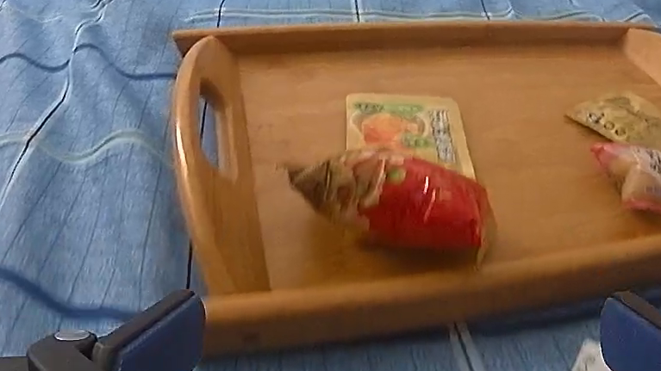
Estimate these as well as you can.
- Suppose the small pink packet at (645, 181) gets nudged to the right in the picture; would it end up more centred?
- No.
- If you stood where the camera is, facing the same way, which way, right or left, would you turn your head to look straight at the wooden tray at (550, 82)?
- Right.
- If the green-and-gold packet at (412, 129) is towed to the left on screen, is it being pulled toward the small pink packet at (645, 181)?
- No.
